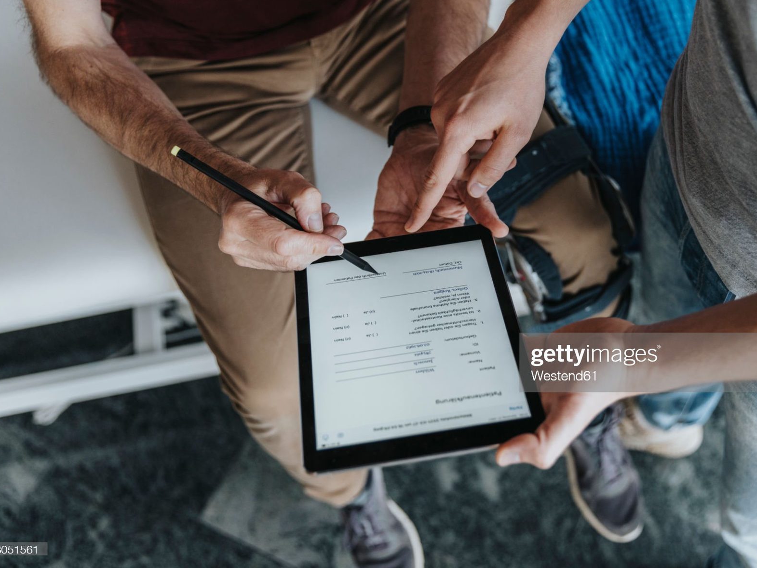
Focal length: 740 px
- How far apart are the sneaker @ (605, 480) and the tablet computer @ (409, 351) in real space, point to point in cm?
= 49.8
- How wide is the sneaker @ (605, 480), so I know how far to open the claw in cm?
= 9.9
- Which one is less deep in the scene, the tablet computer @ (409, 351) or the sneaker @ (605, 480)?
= tablet computer
